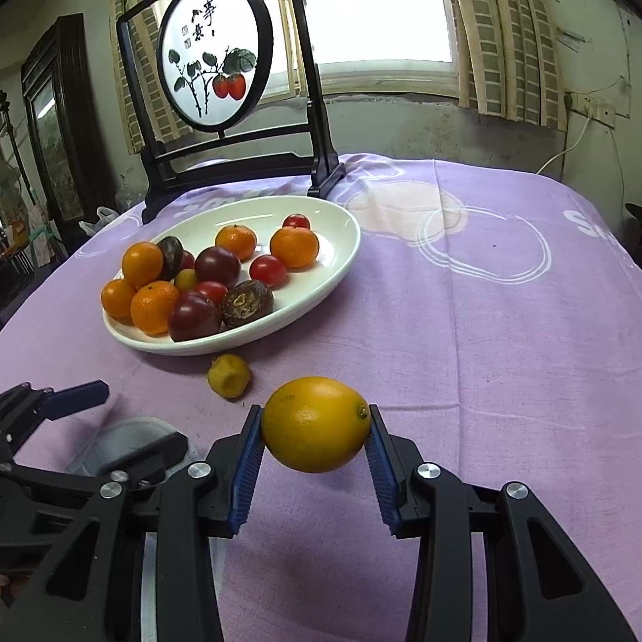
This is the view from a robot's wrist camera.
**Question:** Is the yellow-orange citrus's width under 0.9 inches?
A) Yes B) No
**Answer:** B)

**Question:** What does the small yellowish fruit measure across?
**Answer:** 1.1 inches

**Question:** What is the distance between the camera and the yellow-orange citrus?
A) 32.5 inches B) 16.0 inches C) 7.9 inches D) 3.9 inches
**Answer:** D)

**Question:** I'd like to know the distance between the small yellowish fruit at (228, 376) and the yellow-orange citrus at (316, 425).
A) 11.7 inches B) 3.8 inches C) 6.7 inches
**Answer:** B)

